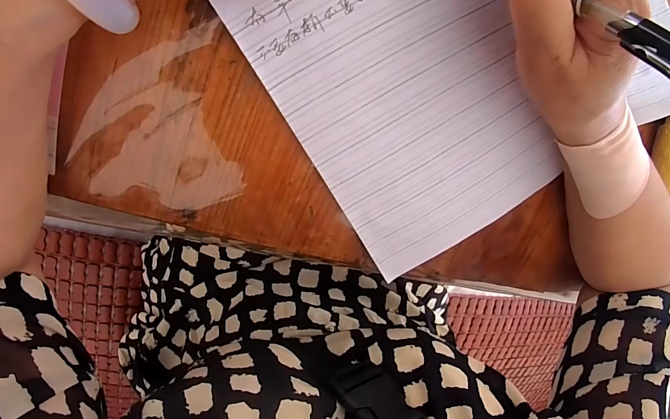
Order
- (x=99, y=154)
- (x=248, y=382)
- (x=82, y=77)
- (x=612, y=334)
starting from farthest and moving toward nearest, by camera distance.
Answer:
1. (x=612, y=334)
2. (x=248, y=382)
3. (x=99, y=154)
4. (x=82, y=77)

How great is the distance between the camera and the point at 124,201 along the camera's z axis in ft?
0.611

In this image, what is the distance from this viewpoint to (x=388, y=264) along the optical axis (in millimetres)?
235

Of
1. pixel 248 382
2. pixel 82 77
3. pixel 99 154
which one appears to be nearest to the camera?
pixel 82 77

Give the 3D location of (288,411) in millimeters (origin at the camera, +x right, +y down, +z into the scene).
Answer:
(-23, 109, 191)

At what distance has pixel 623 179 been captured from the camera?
0.173m

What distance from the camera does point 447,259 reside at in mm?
247

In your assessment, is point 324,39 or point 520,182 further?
point 520,182

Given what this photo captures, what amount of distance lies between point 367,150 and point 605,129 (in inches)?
4.74

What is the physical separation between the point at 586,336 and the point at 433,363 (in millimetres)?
121

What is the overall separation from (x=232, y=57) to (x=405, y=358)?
20.1 centimetres

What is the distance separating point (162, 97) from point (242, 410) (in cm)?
15.9

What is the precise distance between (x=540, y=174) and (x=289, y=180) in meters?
0.158

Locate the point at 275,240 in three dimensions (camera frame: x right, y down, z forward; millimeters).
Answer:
(-33, 17, 214)

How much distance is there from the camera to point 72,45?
13.9 cm

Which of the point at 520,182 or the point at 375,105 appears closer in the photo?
the point at 375,105

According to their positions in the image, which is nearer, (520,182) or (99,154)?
(99,154)

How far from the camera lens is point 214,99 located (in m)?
0.170

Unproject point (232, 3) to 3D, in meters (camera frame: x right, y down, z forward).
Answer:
(-0.042, -0.088, 0.147)

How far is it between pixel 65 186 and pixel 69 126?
0.035m

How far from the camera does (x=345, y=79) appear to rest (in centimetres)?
17.4

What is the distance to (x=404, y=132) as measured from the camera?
0.193 meters

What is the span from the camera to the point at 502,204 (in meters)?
0.232
